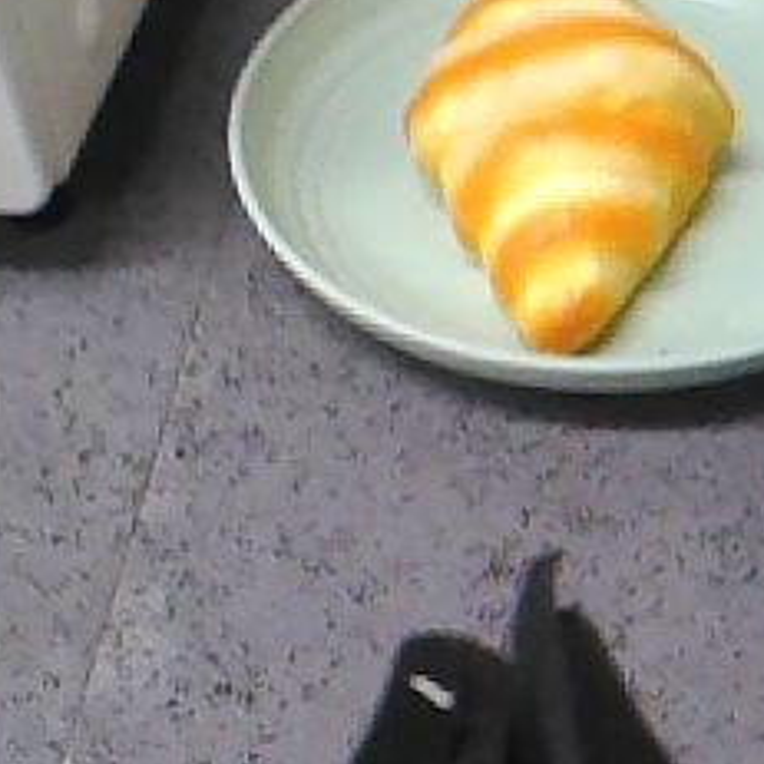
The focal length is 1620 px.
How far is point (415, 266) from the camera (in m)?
0.417
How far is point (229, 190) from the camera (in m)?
0.449
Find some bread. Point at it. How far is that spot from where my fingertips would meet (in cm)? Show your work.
Where the fingertips would meet: pixel (514, 755), depth ≈ 11.7 cm
Bread: pixel (567, 124), depth ≈ 39.2 cm
Ahead = object depth - fingertip depth = 39.2 - 11.7 = 27.5 cm
Right of the fingertips ≈ 2.0 cm
Down from the fingertips ≈ -7.7 cm
Straight-line distance = √(ahead² + right² + down²) = √(27.5² + 2.0² + (-7.7)²) = 28.6 cm
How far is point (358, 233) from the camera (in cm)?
42.6
